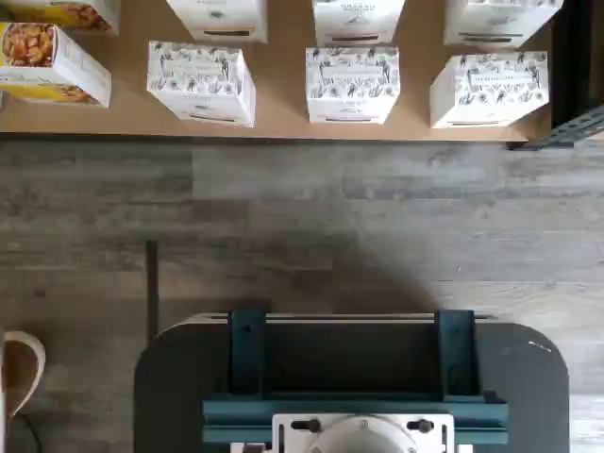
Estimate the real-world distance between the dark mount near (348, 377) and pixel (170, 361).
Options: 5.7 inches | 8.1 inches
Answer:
8.1 inches
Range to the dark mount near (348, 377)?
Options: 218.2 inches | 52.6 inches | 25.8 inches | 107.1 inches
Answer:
25.8 inches
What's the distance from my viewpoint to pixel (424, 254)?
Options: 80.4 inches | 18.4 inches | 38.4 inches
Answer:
38.4 inches
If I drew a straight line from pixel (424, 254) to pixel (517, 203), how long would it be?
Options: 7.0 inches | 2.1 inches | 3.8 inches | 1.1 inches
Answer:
7.0 inches
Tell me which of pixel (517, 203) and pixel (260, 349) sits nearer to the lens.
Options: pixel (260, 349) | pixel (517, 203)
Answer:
pixel (260, 349)
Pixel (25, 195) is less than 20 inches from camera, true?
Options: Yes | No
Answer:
No
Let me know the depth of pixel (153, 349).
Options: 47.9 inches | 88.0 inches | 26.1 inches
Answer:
26.1 inches
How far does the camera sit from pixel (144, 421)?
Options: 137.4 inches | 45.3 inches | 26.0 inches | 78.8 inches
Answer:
26.0 inches
